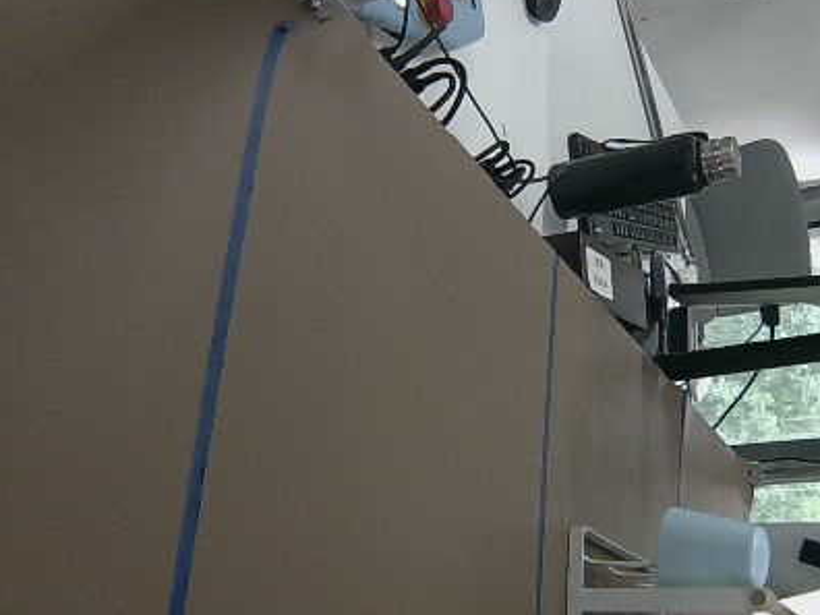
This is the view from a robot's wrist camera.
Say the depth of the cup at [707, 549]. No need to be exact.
Roughly 0.82 meters
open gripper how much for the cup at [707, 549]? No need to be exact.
Roughly 0.06 meters
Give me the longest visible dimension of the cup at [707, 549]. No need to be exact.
Roughly 0.09 meters
